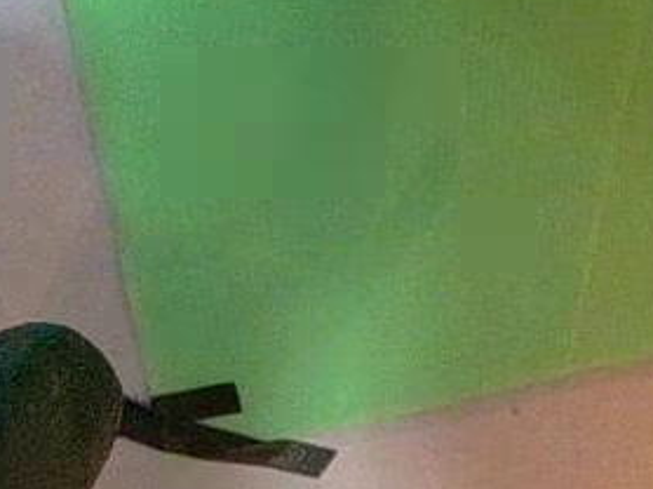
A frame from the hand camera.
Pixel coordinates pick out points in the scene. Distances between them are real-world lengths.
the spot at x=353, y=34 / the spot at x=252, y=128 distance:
4 centimeters.
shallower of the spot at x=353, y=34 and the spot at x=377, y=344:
The spot at x=353, y=34.
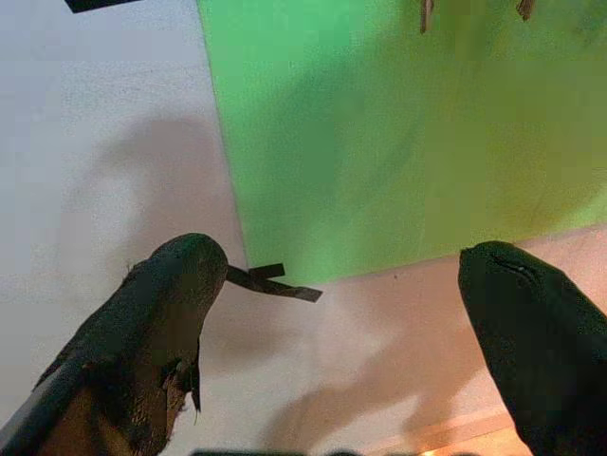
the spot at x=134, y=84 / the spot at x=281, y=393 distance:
36 centimeters.
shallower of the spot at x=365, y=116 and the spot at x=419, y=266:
The spot at x=365, y=116.
